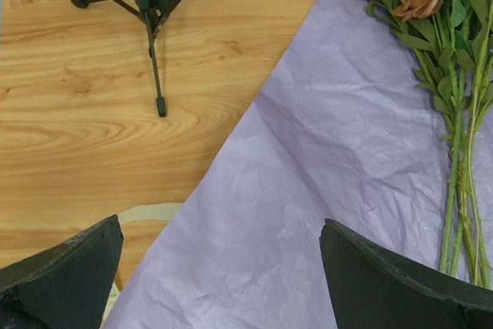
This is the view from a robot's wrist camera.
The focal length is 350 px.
To centre the leafy peach rose branch at (451,24) in the next shot, should the wrist yaw left or right?
=> right
Does the left half of the photo contain more or less of the leafy peach rose branch at (451,24) than the right half?
=> less
